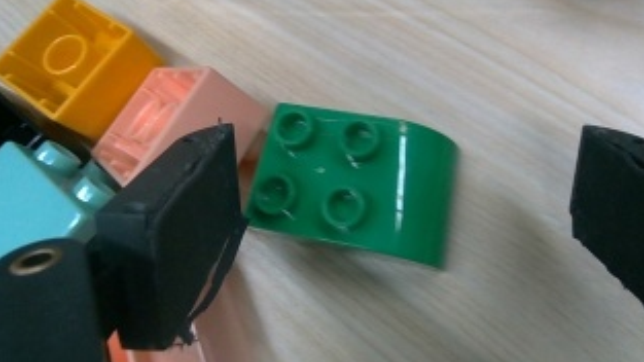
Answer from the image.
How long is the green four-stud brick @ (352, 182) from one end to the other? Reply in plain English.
Lengthwise, the green four-stud brick @ (352, 182) comes in at around 5.0 centimeters.
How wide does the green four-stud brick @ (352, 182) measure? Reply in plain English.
The physical width of the green four-stud brick @ (352, 182) comes out to 3.1 centimeters.
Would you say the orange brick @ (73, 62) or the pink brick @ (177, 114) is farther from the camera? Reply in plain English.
Comparing the orange brick @ (73, 62) with the pink brick @ (177, 114), the object at greater depth is the orange brick.
